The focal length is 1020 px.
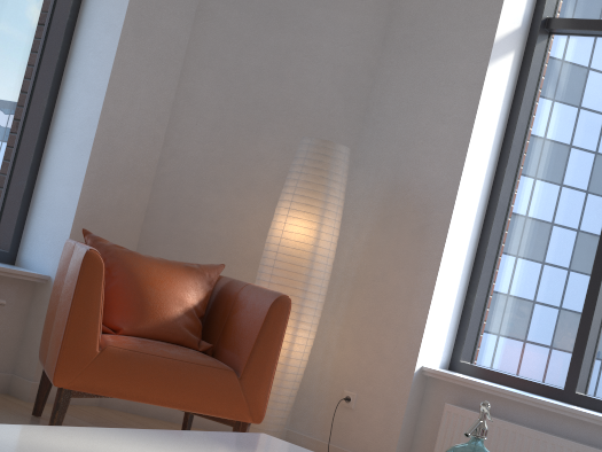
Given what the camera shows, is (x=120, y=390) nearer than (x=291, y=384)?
Yes

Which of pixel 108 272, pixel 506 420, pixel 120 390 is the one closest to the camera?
pixel 120 390

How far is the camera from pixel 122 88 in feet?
16.3

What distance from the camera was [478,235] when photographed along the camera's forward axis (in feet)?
17.2

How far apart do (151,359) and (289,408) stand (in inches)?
45.1

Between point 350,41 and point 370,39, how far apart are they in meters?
0.11

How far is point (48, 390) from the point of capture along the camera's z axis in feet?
14.7

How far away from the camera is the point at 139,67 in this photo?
5034mm

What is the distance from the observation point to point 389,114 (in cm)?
532

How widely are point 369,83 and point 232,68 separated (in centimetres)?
73

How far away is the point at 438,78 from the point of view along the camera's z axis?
17.0ft

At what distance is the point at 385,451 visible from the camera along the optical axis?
195 inches

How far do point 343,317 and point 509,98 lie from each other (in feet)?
4.66

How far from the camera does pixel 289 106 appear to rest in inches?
210

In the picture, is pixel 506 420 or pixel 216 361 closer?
pixel 216 361

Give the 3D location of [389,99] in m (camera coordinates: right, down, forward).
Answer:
(0.46, -0.66, 5.33)

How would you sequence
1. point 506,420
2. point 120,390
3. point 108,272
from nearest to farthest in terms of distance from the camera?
point 120,390 → point 108,272 → point 506,420

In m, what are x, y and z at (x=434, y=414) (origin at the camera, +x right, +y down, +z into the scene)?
(0.66, 0.93, 5.01)

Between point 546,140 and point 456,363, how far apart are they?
1243 mm

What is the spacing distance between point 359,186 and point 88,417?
1.80m

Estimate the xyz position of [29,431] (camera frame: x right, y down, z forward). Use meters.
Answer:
(-0.53, 0.40, 1.99)

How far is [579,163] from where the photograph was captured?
5.16 meters

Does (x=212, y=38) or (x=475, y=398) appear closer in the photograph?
(x=475, y=398)
